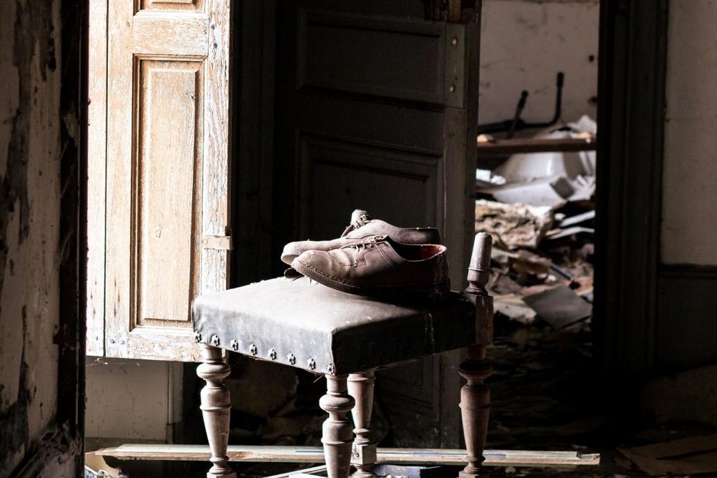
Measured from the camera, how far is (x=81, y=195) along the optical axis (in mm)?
2688

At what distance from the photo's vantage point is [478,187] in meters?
7.99

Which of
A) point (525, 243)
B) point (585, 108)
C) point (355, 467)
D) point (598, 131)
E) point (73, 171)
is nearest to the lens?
point (73, 171)

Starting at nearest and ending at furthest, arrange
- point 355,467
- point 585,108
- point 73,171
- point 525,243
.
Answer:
point 73,171 < point 355,467 < point 525,243 < point 585,108

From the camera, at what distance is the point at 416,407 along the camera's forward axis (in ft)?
13.6

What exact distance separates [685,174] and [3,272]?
9.38 feet

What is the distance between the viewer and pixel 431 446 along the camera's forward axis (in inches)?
162

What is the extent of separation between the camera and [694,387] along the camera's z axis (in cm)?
454

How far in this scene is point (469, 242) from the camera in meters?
3.97

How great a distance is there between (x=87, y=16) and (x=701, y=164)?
8.38 feet

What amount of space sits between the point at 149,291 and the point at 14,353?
1529 millimetres

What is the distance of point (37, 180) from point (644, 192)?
261 centimetres

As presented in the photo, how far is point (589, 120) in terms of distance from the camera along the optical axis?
28.2 feet

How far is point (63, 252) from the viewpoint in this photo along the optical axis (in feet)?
8.58

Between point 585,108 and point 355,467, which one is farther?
point 585,108

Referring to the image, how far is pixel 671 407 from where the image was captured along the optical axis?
4.54m

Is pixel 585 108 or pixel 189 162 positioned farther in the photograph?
pixel 585 108

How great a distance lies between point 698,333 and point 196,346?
1.76m

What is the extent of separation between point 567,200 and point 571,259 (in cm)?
60

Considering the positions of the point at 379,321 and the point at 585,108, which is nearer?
the point at 379,321

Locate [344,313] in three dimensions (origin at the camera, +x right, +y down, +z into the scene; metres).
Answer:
(-0.03, 0.17, 3.11)

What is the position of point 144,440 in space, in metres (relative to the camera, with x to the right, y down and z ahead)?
(-0.63, 0.59, 4.04)

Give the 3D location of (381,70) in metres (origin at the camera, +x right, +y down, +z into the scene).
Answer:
(0.07, -0.50, 4.06)
